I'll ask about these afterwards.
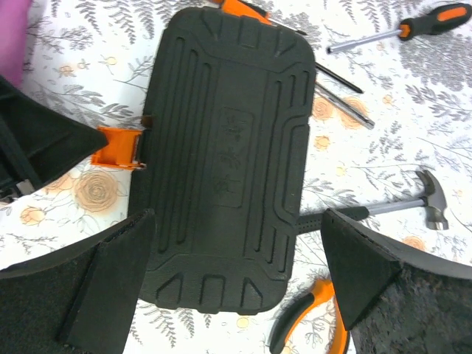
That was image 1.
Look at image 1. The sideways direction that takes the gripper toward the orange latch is left.
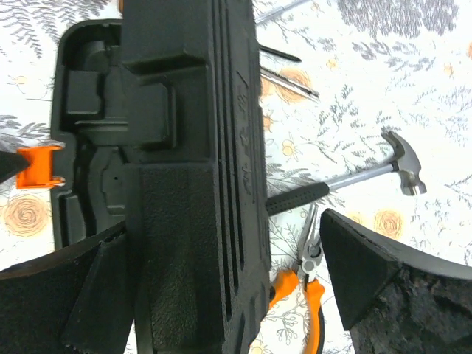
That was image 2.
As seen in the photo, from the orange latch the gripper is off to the right.
